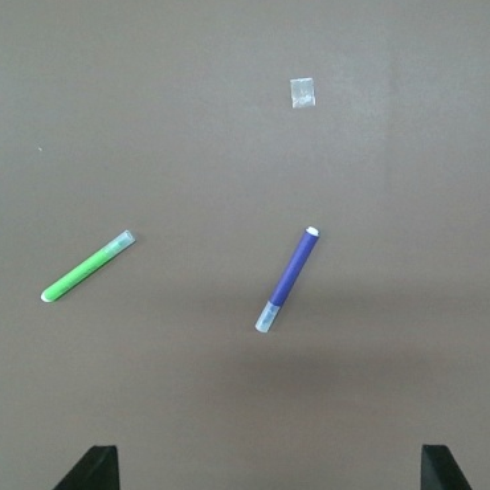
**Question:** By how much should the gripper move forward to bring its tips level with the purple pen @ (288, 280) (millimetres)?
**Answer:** 414 millimetres

